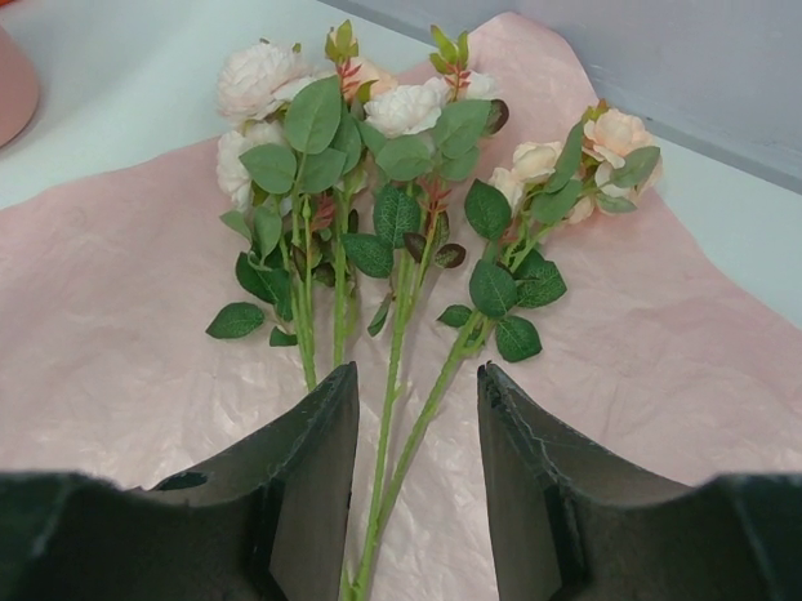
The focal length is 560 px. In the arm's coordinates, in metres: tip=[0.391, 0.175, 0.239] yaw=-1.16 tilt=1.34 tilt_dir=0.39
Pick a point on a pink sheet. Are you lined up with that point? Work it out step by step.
Pink sheet: pixel (78, 283)
Where the gripper would land if lowered vertically: (395, 492)
Gap right in the picture ≈ -0.230 m
Gap up in the picture ≈ 0.141 m
Picture right, in the arm's axes = (cos(yaw), sin(yaw)) = (cos(-1.16), sin(-1.16)) = (0.399, -0.917)
Picture up, in the arm's axes = (-sin(yaw), cos(yaw)) = (0.917, 0.399)
Move = gap right · picture right + gap up · picture up = -0.230 · (0.399, -0.917) + 0.141 · (0.917, 0.399) = (0.038, 0.267) m
New position = tip + move = (0.391, 0.175) + (0.038, 0.267) = (0.429, 0.442) m
Distance to move = √(0.038² + 0.267²) = 0.270 m
Lined up (within 0.02 m)? 0.270 ≥ 0.02, so no
